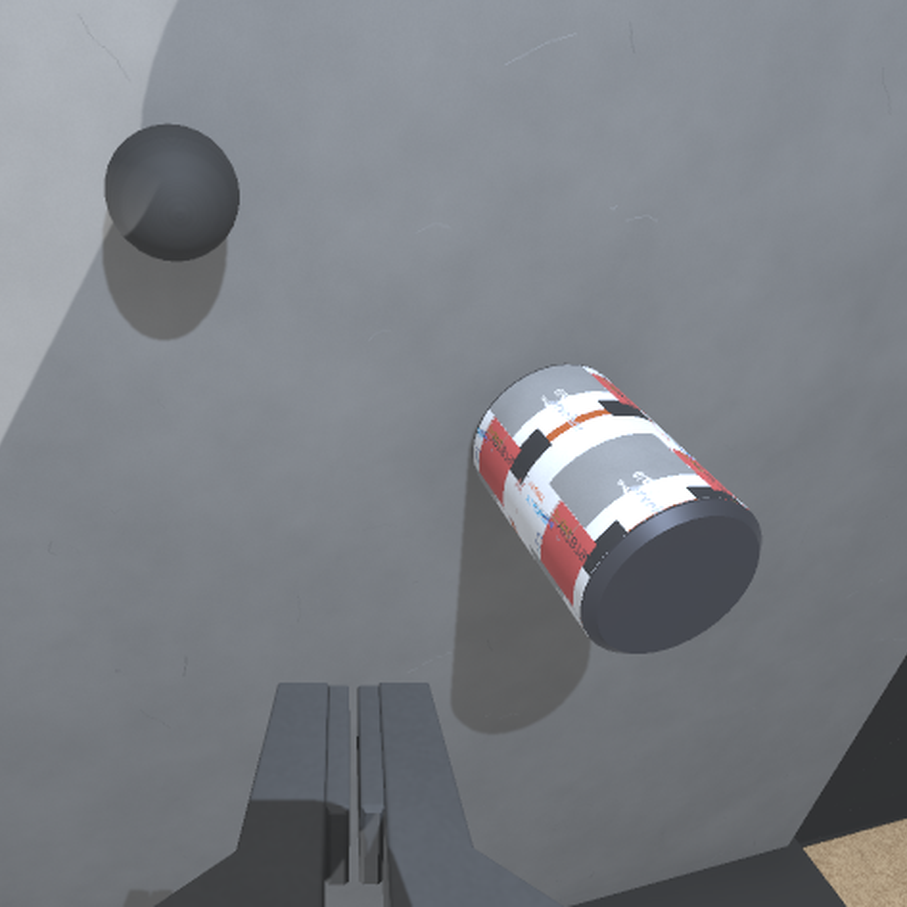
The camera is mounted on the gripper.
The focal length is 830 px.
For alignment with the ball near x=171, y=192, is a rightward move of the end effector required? No
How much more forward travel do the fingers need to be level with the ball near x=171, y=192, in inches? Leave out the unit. 7
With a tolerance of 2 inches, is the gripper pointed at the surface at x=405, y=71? No
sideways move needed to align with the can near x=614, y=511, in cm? 9 to the right
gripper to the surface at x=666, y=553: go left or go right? right
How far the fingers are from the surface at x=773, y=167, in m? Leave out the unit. 0.34
